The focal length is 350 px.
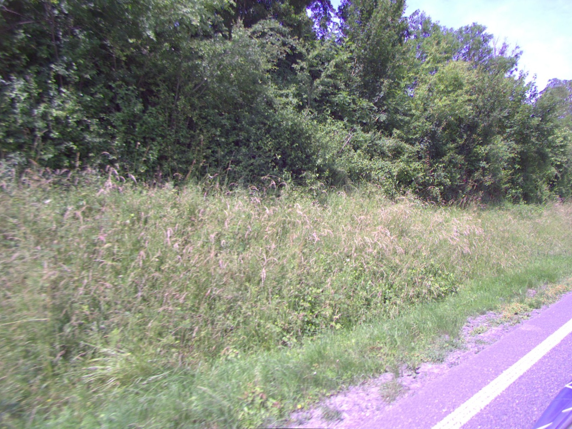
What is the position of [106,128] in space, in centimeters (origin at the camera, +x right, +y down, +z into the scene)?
(-311, -143, 619)

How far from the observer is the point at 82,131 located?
574cm

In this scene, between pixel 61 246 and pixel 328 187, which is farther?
pixel 328 187

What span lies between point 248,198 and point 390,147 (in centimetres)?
657

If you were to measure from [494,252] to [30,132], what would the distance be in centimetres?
1121

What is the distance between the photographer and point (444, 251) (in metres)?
8.76

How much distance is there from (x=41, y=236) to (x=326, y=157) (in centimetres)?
634

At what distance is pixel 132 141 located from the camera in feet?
20.3

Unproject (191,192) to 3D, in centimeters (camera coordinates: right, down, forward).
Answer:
(-161, -37, 609)

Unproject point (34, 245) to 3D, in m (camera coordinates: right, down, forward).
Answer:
(-2.83, 0.34, 4.05)

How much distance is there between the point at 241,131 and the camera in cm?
779

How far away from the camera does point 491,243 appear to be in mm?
10648

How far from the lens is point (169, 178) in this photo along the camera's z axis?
272 inches

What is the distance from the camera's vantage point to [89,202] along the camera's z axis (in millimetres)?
5242

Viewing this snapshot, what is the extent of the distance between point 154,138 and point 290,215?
2908mm

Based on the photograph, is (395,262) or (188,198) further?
(395,262)

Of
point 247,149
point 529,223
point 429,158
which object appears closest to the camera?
point 247,149

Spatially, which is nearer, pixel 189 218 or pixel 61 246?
pixel 61 246

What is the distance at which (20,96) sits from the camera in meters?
5.06

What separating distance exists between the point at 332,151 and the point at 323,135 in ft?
3.70

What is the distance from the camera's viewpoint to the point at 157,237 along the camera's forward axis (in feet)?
16.5

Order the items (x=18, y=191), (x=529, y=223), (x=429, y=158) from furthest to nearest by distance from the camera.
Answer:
1. (x=529, y=223)
2. (x=429, y=158)
3. (x=18, y=191)

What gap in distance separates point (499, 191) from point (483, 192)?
10.6 ft
